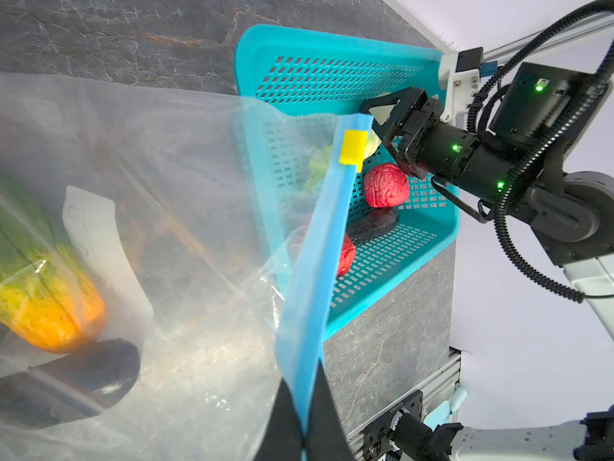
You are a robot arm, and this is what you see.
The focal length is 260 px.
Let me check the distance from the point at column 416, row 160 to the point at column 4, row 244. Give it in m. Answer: roughly 0.375 m
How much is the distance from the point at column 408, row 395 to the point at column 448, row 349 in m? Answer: roughly 0.199 m
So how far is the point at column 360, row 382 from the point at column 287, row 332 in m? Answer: roughly 0.458 m
